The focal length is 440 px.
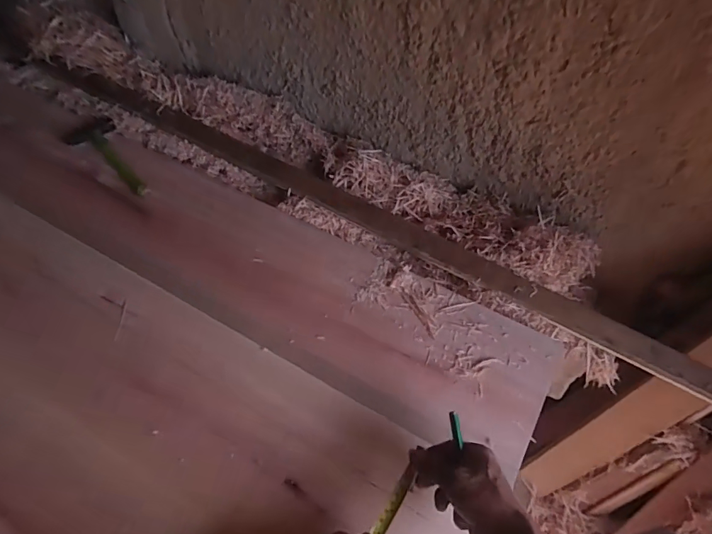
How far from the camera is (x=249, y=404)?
0.59 meters

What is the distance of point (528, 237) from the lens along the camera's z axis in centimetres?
71.3

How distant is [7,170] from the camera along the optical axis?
0.87m

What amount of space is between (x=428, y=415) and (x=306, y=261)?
31.6cm

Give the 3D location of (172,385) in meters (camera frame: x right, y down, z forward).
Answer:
(-0.241, 0.157, 0.609)

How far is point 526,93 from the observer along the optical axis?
65.3 centimetres

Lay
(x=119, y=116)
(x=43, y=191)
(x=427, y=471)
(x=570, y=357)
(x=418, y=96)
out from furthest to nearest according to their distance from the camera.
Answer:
1. (x=119, y=116)
2. (x=43, y=191)
3. (x=418, y=96)
4. (x=570, y=357)
5. (x=427, y=471)

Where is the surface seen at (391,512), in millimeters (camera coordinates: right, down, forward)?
(40, 268, 478)

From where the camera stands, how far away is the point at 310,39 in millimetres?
817

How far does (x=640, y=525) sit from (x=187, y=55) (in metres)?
1.36

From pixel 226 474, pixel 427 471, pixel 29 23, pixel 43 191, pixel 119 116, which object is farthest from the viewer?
pixel 29 23

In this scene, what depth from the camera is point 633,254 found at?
745mm

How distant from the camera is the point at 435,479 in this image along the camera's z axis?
1.561 feet

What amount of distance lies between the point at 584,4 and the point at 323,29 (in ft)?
1.42

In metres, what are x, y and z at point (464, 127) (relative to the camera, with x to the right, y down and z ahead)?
(0.193, -0.245, 0.759)

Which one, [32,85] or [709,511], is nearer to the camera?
[709,511]

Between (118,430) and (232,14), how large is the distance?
2.456 feet

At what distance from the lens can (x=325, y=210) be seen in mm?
816

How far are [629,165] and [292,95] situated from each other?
0.66 meters

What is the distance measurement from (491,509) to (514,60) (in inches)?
23.13

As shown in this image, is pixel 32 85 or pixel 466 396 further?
pixel 32 85

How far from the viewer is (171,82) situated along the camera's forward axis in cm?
100.4

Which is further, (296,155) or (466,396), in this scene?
(296,155)
